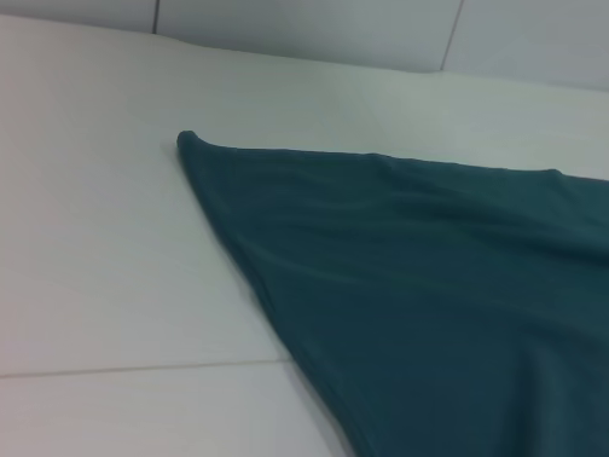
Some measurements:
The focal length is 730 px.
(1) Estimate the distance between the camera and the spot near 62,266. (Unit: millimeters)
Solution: Maybe 420 mm.
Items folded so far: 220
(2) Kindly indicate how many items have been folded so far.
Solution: 220 items
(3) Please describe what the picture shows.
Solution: A dark teal piece of fabric lies on a pale, smooth surface marked by a thin seam, with light grey panels along the top edge.
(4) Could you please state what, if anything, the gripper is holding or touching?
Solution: No gripper is visible in the photo, and nothing is seen being held.
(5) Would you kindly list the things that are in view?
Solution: A dark teal cloth, a pale surface with a thin seam, and light grey panels are in view.
